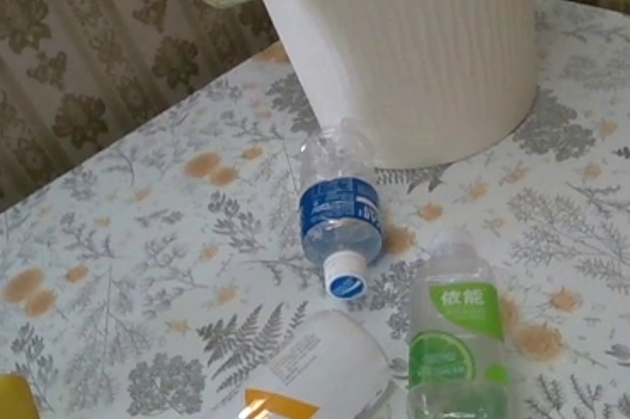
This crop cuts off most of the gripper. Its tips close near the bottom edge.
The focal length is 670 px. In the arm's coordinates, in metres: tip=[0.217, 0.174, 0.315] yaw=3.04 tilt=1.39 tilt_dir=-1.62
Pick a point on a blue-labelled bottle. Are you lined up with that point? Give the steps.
Blue-labelled bottle: at (341, 212)
Where the gripper would land if lowered vertically: below the image
Offset right in the image ≈ -0.072 m
Offset up in the image ≈ 0.319 m
Image right, in the arm's axes = (cos(yaw), sin(yaw)) = (cos(3.04), sin(3.04)) = (-0.995, 0.101)
Image up, in the arm's axes = (-sin(yaw), cos(yaw)) = (-0.101, -0.995)
Move = offset right × image right + offset up × image up = -0.072 × (-0.995, 0.101) + 0.319 × (-0.101, -0.995) = (0.039, -0.325) m
Goal = tip + move = (0.217, 0.174) + (0.039, -0.325) = (0.256, -0.151) m
Distance to move = √(0.039² + (-0.325)²) = 0.327 m
Lined up (within 0.02 m)? 0.327 ≥ 0.02, so no
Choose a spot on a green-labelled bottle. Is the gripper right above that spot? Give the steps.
Green-labelled bottle: at (458, 356)
Where the gripper would land if lowered vertically: below the image
Offset right in the image ≈ -0.003 m
Offset up in the image ≈ 0.183 m
Image right, in the arm's axes = (cos(yaw), sin(yaw)) = (cos(3.04), sin(3.04)) = (-0.995, 0.101)
Image up, in the arm's axes = (-sin(yaw), cos(yaw)) = (-0.101, -0.995)
Move = offset right × image right + offset up × image up = -0.003 × (-0.995, 0.101) + 0.183 × (-0.101, -0.995) = (-0.015, -0.182) m
Goal = tip + move = (0.217, 0.174) + (-0.015, -0.182) = (0.202, -0.008) m
Distance to move = √((-0.015)² + (-0.182)²) = 0.183 m
Lined up (within 0.02 m)? 0.183 ≥ 0.02, so no
